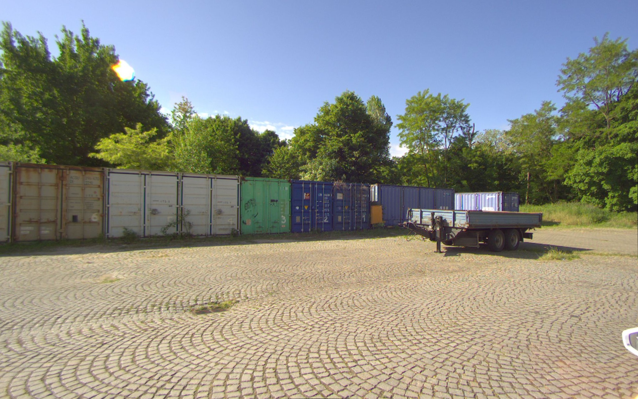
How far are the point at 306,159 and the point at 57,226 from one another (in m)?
30.6

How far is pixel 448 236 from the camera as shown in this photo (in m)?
11.3

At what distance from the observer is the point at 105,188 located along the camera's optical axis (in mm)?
11624

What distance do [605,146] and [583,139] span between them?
218 inches

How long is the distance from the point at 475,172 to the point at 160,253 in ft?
136

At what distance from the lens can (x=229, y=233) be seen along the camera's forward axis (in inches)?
534

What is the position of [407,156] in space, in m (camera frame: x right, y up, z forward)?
(10.70, 5.48, 40.76)

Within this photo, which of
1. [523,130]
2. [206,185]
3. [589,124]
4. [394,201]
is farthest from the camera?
[523,130]

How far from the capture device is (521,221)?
1230 centimetres

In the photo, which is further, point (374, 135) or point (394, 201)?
point (374, 135)

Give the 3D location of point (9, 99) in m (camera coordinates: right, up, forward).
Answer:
(-21.80, 6.83, 22.84)

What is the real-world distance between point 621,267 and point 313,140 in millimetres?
31627

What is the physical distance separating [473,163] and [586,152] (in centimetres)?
1037

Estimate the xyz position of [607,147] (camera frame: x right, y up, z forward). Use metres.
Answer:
(27.88, 5.12, 31.91)

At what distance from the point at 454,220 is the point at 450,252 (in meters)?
1.06

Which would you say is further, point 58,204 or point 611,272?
point 58,204

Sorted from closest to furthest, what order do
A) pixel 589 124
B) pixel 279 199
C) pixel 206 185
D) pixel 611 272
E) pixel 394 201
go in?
pixel 611 272
pixel 206 185
pixel 279 199
pixel 394 201
pixel 589 124

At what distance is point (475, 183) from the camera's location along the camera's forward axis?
136 ft

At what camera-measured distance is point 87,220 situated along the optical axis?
11377 mm

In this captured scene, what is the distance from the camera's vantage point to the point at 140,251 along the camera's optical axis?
9.36 metres

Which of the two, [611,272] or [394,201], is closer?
[611,272]

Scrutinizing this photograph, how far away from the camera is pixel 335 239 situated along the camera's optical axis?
1314 cm

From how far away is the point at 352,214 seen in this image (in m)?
17.6
